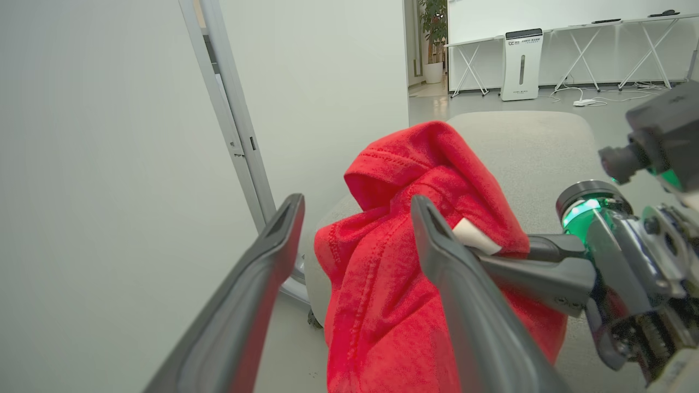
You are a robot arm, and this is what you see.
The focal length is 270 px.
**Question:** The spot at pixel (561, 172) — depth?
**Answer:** 56.5cm

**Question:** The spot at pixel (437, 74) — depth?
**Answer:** 446.8cm

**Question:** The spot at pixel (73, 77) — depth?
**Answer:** 39.9cm

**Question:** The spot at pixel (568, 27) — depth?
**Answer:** 272.0cm

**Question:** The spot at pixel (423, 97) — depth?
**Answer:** 396.0cm

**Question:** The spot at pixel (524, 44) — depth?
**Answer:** 270.2cm

